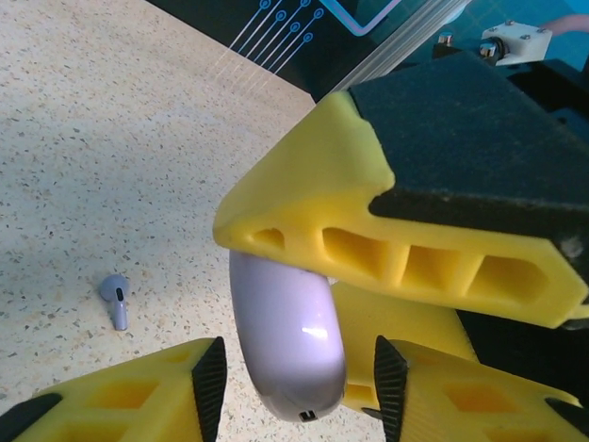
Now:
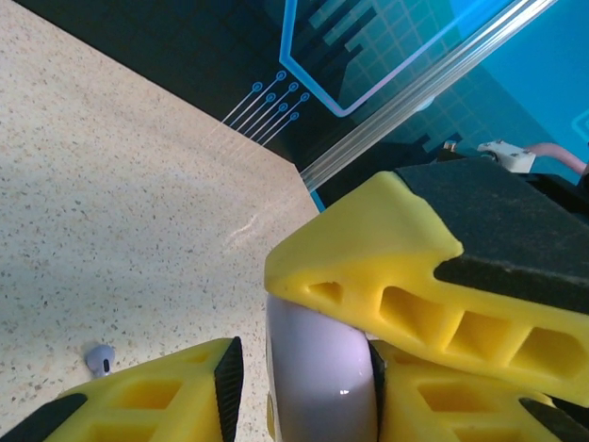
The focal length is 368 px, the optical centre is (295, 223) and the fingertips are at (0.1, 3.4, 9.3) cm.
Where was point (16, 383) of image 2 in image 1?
[28, 311]
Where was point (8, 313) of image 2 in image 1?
[11, 243]
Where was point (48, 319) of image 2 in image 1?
[55, 250]
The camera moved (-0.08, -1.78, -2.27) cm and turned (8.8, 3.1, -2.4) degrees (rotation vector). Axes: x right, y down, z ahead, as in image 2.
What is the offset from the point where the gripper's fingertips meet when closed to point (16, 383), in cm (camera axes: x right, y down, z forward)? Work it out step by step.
Same point in image 1: (28, 311)
Lens distortion: small
Corrected for the turn = (28, 311) rotated by (-8.8, -3.1, 2.4) degrees = (-23, 366)
Parallax in x = -23 - 16 = -39 px
Pixels from centre = -23 - 295 = -318 px
Depth = (focal length · move right - pixels from centre · move ahead) / parallax = (368 · (-0.08) - (-318) · (-2.27)) / (-39) = (-29.44 - 721.86) / (-39) = -751.3 / (-39) = 19.3 cm
Right of the camera ≈ -14.8 cm
Down from the camera ≈ 8.5 cm
From the fingertips = (right, down, depth) - fingertips = (-14.8, 8.5, 19.3) - (0.1, 3.4, 9.3) = (-14.9, 5.1, 10.0) cm
Would the fingertips close on that exact spot? no
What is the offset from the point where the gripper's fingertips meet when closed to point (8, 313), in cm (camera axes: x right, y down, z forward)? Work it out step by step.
Same point in image 1: (11, 243)
Lens distortion: small
Corrected for the turn = (11, 243) rotated by (-8.8, -3.1, 2.4) degrees = (-30, 290)
Parallax in x = -30 - 8 = -38 px
Pixels from centre = -30 - 295 = -325 px
Depth = (focal length · move right - pixels from centre · move ahead) / parallax = (368 · (-0.08) - (-325) · (-2.27)) / (-38) = (-29.44 - 737.75) / (-38) = -767.19 / (-38) = 20.2 cm
Right of the camera ≈ -16.0 cm
Down from the camera ≈ 5.0 cm
From the fingertips = (right, down, depth) - fingertips = (-16.0, 5.0, 20.2) - (0.1, 3.4, 9.3) = (-16.1, 1.6, 10.9) cm
Would the fingertips close on that exact spot? no
